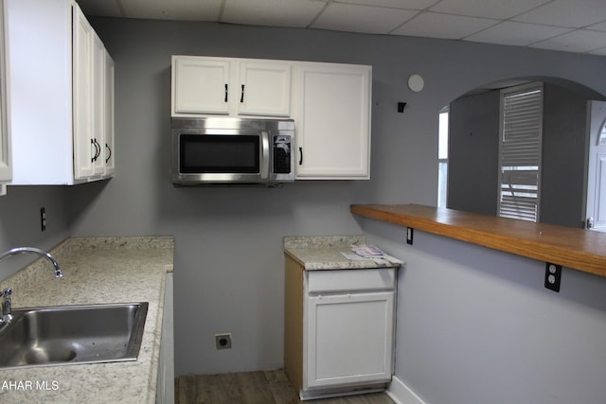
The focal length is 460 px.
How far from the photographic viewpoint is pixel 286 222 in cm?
325

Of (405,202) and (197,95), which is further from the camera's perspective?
(405,202)

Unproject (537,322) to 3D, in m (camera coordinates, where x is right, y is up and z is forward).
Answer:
(0.89, -0.46, 1.76)

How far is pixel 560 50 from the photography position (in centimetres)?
365

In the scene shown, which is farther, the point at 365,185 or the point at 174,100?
the point at 365,185

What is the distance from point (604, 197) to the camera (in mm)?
3867

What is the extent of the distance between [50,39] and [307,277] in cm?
174

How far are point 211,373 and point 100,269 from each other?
1.20 meters

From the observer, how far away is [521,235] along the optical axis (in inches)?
71.9

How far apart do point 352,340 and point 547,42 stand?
102 inches

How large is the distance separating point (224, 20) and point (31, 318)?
2.13 m

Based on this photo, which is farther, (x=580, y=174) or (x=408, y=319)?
(x=580, y=174)

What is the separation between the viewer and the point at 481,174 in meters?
5.05

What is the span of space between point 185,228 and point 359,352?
54.1 inches

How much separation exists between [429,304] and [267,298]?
1.20 meters

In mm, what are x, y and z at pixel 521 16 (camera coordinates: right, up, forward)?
(1347, 1145, 2865)

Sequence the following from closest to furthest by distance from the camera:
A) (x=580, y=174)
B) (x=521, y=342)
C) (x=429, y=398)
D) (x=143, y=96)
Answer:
(x=521, y=342)
(x=429, y=398)
(x=143, y=96)
(x=580, y=174)

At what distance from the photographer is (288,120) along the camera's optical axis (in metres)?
2.84

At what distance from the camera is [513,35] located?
327cm

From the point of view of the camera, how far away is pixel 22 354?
5.17ft

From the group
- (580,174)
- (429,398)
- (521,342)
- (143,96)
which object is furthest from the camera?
(580,174)

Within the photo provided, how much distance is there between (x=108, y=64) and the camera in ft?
8.81

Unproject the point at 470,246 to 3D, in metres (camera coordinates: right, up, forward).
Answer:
(0.77, -0.21, 2.14)
